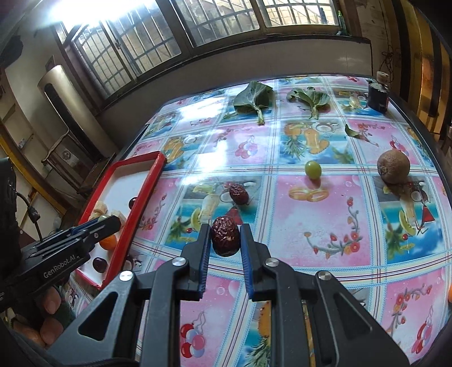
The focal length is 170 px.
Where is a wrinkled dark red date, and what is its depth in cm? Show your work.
Location: (225, 239)
Edge pixels: (222, 216), (229, 256)
Size in pixels = √((229 − 222)² + (256 − 216)²) = 41 px
True size ≈ 2.8 cm
Depth = focal length × true size ÷ size in pixels = 170 × 2.8 ÷ 41 = 11.6 cm
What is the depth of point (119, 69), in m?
1.335
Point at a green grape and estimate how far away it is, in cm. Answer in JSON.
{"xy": [313, 170], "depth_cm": 20.5}
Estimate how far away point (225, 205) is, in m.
0.241
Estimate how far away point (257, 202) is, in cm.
22.5
